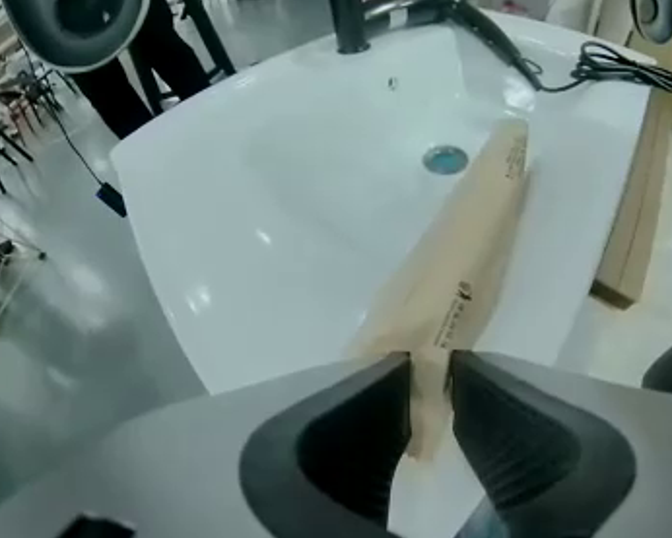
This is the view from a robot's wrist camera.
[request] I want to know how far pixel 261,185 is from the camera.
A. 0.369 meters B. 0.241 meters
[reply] B. 0.241 meters
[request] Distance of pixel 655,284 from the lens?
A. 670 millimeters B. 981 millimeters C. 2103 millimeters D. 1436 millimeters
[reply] A. 670 millimeters
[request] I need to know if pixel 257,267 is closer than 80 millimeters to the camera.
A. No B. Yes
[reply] A. No
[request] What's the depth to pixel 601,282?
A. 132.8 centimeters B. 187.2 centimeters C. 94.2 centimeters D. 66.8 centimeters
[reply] D. 66.8 centimeters
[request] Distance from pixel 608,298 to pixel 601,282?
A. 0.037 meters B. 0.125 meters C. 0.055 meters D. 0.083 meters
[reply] D. 0.083 meters
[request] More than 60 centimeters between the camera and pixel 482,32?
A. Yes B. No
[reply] B. No
